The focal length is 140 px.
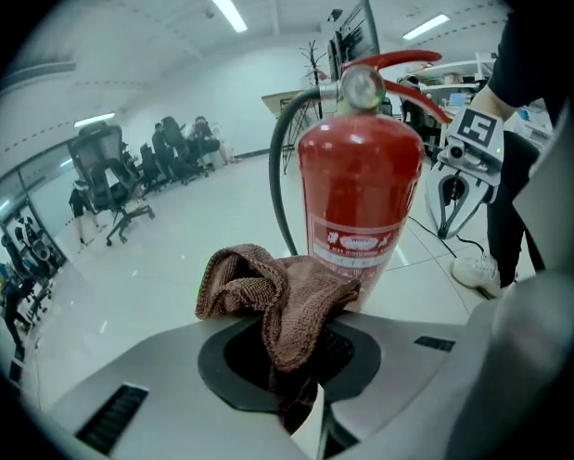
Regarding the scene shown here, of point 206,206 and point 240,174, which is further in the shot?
point 240,174

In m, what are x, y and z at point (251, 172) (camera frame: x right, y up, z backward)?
(-0.466, 0.770, -1.739)

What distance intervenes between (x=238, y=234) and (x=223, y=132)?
3.357 metres

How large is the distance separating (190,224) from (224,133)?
10.014ft

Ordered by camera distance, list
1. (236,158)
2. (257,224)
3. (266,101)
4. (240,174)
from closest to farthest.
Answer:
(257,224), (266,101), (240,174), (236,158)

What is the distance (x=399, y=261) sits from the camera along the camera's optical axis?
40.8cm

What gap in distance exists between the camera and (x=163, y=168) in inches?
97.73

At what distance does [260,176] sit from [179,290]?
52.52 inches

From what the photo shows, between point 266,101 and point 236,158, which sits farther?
point 236,158

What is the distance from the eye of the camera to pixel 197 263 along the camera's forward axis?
0.553 meters

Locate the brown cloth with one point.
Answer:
[271, 292]

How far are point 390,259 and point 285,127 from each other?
51.9cm

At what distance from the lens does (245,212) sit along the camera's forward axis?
0.850 m

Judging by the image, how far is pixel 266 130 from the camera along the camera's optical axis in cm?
277.3

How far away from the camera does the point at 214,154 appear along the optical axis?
2.506 meters

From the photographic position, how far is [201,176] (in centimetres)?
233.4

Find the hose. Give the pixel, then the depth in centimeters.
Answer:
(275, 172), 16.7 centimeters

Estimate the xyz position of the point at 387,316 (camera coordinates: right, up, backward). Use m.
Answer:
(0.267, -0.232, -0.292)

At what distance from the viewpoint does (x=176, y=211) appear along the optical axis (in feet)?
3.660
